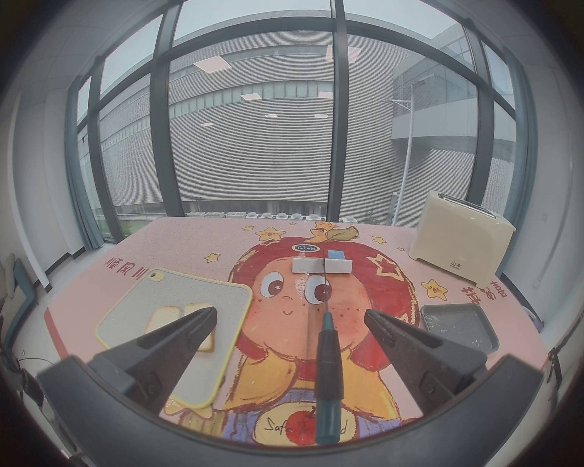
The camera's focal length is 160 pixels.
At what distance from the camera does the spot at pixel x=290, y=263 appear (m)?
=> 0.327 m.
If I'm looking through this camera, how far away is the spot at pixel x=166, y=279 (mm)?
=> 262 mm.
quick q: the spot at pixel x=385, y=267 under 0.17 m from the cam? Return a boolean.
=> False
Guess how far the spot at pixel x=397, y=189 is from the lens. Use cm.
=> 107.2 cm.
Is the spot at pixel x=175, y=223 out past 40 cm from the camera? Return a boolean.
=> True
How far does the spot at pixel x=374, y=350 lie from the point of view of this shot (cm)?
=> 16.2 cm.
